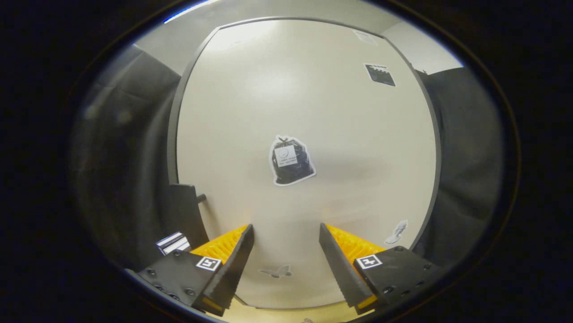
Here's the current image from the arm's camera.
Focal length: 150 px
**Question:** Tell which is farther away: point (344,240) or point (272,86).
**Answer:** Point (272,86).

**Question:** Tell me the distance between the camera and point (299,172).
**Answer:** 15.2 centimetres.

**Question:** I want to know how far the flat cream shoe cabinet door at pixel (313,111) is from the camera.
**Answer:** 15.2 centimetres.

**Question:** From the camera's point of view, is point (350,76) more than 30 centimetres away? (Y/N)
**Answer:** N.

**Question:** Depth reading at point (407,163)?
**Answer:** 15.5 centimetres.

